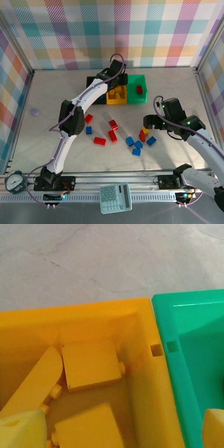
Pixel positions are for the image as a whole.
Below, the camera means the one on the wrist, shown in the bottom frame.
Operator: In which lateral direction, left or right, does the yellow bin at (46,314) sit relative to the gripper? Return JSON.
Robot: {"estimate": "left"}
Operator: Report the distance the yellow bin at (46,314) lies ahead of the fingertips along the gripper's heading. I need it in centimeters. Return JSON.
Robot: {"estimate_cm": 7.0}
